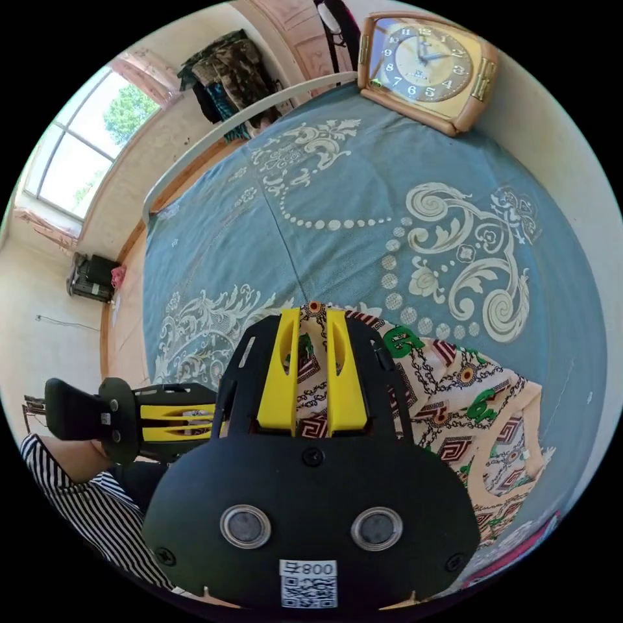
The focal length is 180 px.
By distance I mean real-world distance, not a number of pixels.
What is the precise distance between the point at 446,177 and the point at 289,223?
0.292m

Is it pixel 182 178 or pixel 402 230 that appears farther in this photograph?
pixel 182 178

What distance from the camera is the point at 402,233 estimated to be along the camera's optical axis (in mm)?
222

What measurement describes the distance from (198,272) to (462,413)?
514 mm

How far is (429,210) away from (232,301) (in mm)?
349

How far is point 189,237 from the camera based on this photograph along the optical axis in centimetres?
38.0

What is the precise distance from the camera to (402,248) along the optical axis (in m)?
0.219

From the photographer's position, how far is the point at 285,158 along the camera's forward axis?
1.072ft

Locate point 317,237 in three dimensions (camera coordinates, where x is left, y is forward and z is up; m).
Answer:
(-0.004, 0.263, 0.121)

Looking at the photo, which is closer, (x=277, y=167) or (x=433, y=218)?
(x=433, y=218)

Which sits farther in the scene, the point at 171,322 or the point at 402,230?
the point at 171,322

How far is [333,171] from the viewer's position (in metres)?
0.276

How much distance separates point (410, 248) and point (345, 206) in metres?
0.123

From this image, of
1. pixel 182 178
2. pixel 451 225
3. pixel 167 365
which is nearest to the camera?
pixel 451 225

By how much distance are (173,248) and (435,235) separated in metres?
0.603

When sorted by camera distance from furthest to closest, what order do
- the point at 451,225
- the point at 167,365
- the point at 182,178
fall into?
the point at 182,178
the point at 167,365
the point at 451,225

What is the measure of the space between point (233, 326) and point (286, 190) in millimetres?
274

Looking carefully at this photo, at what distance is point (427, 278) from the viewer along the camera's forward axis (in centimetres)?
20.4

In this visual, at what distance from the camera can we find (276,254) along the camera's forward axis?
0.919ft

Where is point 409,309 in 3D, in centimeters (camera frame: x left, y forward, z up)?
(-11.8, 20.7, 0.9)

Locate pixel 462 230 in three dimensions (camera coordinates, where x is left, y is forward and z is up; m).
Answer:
(-0.215, 0.192, 0.125)

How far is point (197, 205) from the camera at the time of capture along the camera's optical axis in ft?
1.324

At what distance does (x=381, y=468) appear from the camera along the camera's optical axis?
0.133ft
